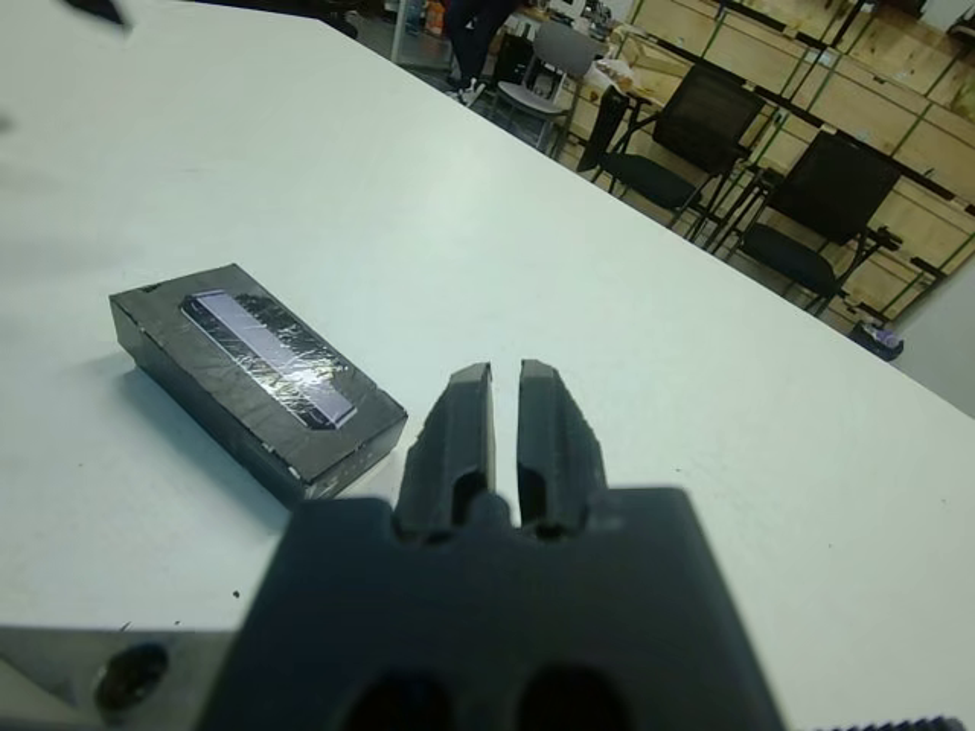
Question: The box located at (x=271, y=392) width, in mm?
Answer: 61

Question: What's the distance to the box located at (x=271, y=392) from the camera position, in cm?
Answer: 18.1

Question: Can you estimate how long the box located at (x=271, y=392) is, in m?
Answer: 0.121

